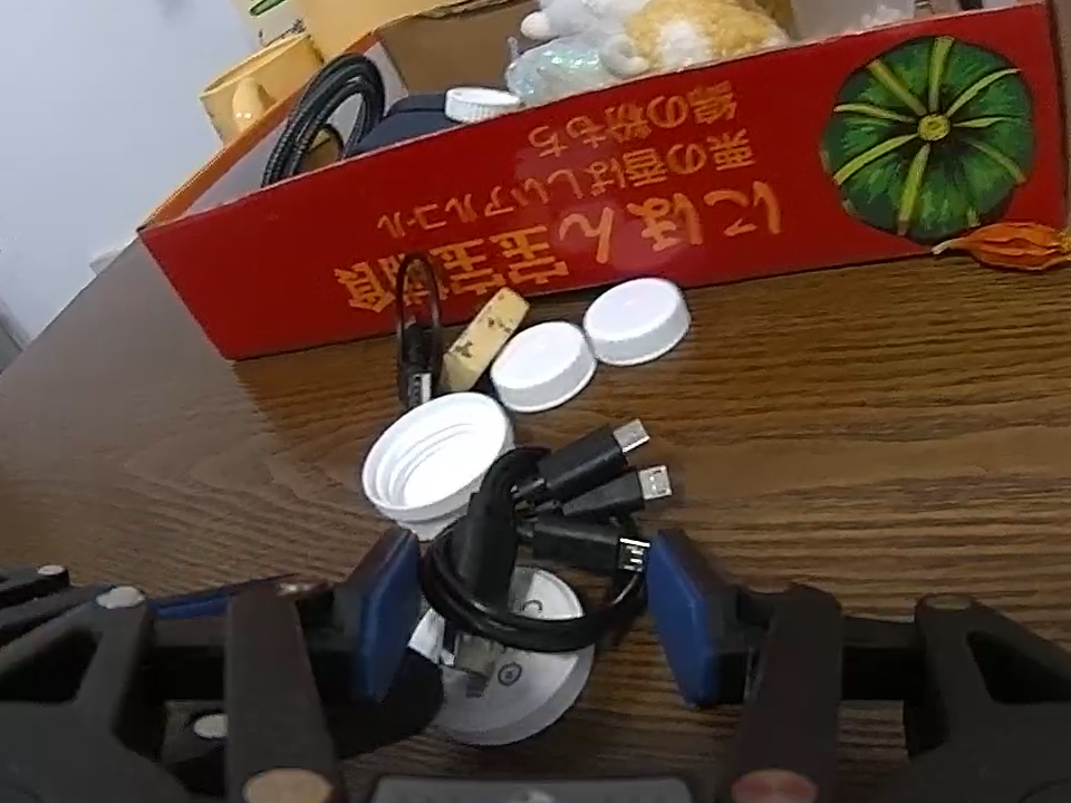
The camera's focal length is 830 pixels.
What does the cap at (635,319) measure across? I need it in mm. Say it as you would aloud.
twenty-nine millimetres
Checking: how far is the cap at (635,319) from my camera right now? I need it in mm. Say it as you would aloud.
two hundred thirty-six millimetres
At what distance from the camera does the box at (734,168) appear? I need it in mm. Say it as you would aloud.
two hundred eighteen millimetres
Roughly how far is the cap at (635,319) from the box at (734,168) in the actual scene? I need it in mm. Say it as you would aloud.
fifty-one millimetres
